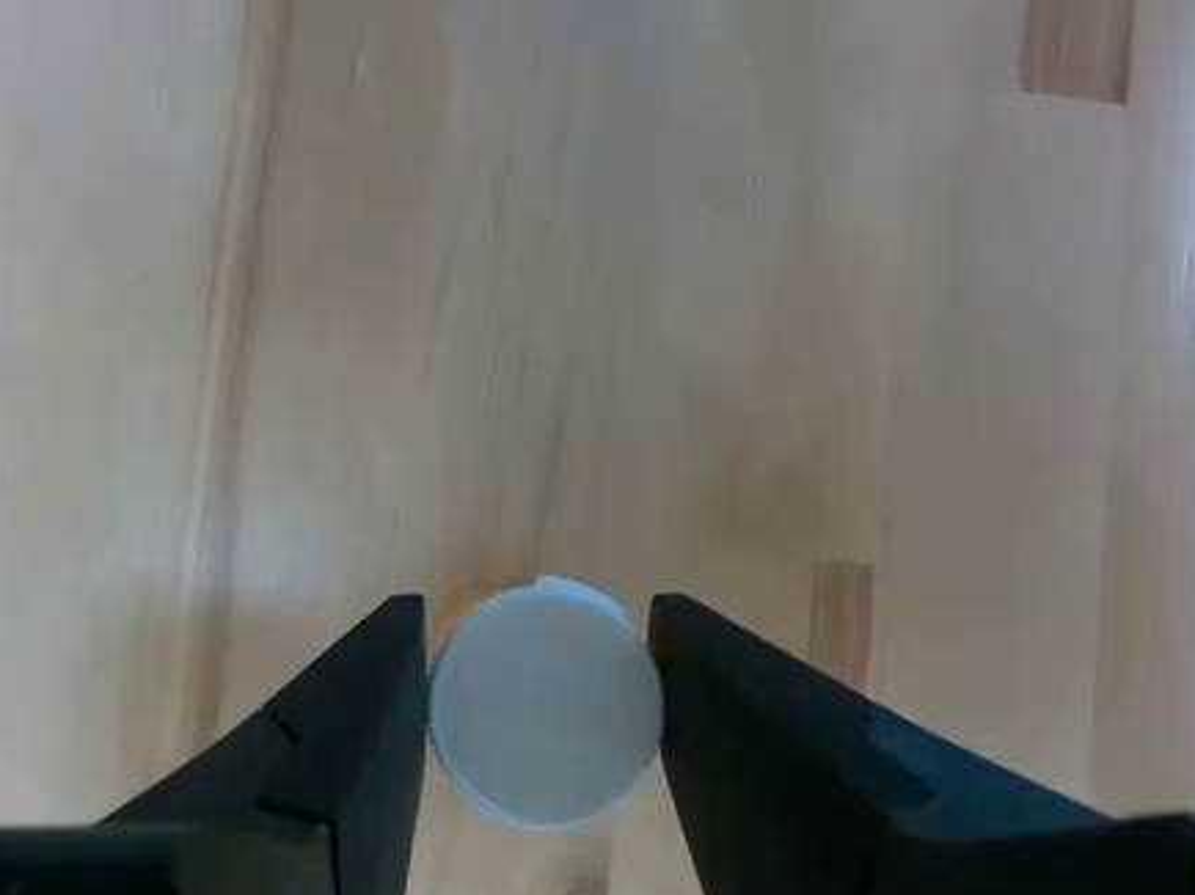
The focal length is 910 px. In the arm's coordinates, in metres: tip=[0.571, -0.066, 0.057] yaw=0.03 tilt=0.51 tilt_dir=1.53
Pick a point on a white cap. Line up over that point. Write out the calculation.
White cap: at (543, 684)
Spot straight below the gripper: (560, 647)
Error right in the picture ≈ -0.003 m
Error up in the picture ≈ -0.004 m
Picture right, in the arm's axes = (cos(yaw), sin(yaw)) = (cos(0.03), sin(0.03)) = (1.000, 0.030)
Picture up, in the arm's axes = (-sin(yaw), cos(yaw)) = (-0.030, 1.000)
Move = error right × picture right + error up × picture up = -0.003 × (1.000, 0.030) + (-0.004) × (-0.030, 1.000) = (-0.003, -0.004) m
New position = tip + move = (0.571, -0.066) + (-0.003, -0.004) = (0.568, -0.070) m
Length of the move = √((-0.003)² + (-0.004)²) = 0.005 m
Already lined up (within 0.02 m)? 0.005 < 0.02, so yes
